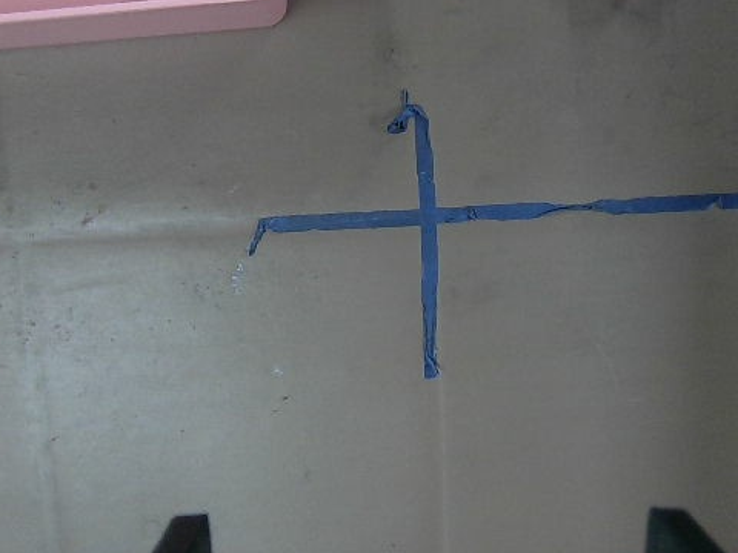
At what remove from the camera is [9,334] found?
0.442m

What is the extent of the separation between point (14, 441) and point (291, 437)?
0.174m

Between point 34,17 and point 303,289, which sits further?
point 303,289

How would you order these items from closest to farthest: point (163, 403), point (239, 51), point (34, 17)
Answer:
point (34, 17) < point (239, 51) < point (163, 403)

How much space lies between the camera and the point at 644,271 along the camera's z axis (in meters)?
0.446

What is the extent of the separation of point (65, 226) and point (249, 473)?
19.2 centimetres

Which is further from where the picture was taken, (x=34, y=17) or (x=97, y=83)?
(x=97, y=83)

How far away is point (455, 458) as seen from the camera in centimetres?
46.0

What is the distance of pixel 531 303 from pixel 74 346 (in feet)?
0.935

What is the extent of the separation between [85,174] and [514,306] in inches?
10.78

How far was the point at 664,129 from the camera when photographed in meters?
0.434

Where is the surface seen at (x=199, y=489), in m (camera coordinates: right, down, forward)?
(-0.109, 0.136, 0.459)

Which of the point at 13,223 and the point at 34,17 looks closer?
the point at 34,17

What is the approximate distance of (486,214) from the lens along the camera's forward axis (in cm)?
43.9

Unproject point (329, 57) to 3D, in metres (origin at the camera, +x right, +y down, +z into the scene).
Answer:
(-0.023, -0.130, 0.424)

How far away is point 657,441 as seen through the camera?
461mm

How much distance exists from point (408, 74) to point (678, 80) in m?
0.164

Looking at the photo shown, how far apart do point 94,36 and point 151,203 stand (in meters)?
0.099

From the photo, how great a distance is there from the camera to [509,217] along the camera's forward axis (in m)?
0.439

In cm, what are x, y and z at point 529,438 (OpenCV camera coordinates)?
(10.3, 10.4, 45.9)

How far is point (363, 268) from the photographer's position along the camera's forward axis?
1.448 ft

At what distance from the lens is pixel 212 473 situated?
458 millimetres

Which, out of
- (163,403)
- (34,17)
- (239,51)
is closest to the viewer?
(34,17)
